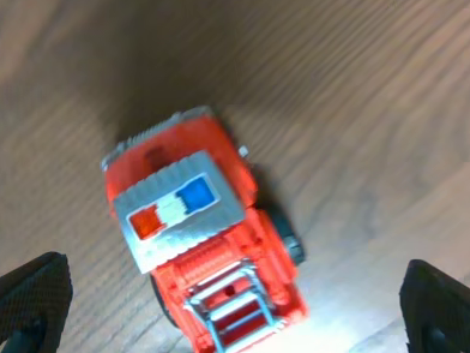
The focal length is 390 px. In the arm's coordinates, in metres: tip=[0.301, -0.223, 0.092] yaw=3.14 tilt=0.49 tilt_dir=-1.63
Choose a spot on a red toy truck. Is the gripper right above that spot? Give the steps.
Red toy truck: at (214, 244)
Going straight down, the gripper lands at: (226, 252)
Gap right in the picture ≈ -0.004 m
Gap up in the picture ≈ 0.003 m
Picture right, in the arm's axes = (cos(yaw), sin(yaw)) = (cos(3.14), sin(3.14)) = (-1.000, 0.002)
Picture up, in the arm's axes = (-sin(yaw), cos(yaw)) = (-0.002, -1.000)
Move = gap right · picture right + gap up · picture up = -0.004 · (-1.000, 0.002) + 0.003 · (-0.002, -1.000) = (0.004, -0.003) m
Target = tip + move = (0.301, -0.223) + (0.004, -0.003) = (0.305, -0.226) m
Distance to move = √(0.004² + (-0.003)²) = 0.005 m
Lined up (within 0.02 m)? 0.005 < 0.02, so yes
